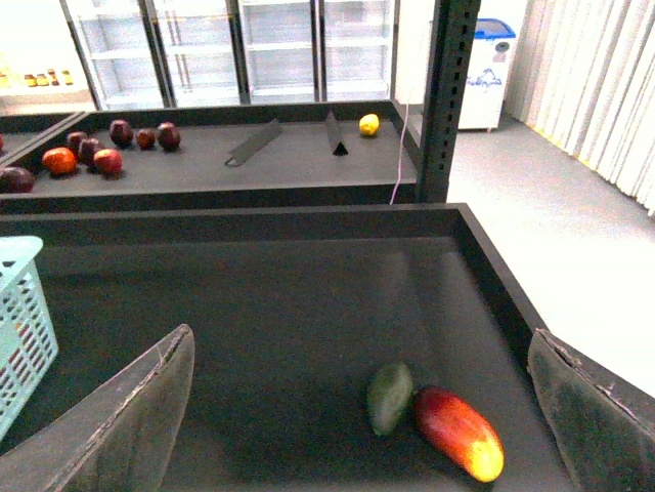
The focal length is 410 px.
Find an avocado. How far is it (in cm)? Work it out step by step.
Location: (388, 399)
Edges: (372, 429), (403, 362)
Apparent size = √((403 − 372)² + (429 − 362)²) = 74 px
Actual size ≈ 9.4 cm
Distance = focal length × actual size / apparent size = 410 × 9.4 / 74 = 52.1 cm
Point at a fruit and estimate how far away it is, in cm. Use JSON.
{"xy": [457, 433], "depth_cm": 46.0}
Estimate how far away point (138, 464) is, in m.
0.076
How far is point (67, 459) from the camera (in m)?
0.059
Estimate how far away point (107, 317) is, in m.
0.699
